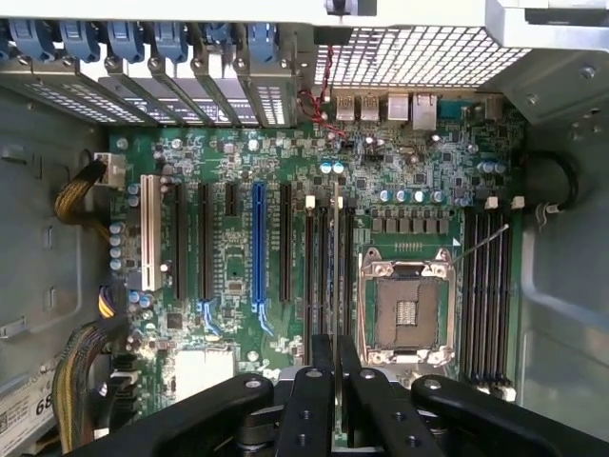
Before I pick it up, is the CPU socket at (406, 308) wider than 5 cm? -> yes
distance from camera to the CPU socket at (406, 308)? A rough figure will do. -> It's 29 cm away.
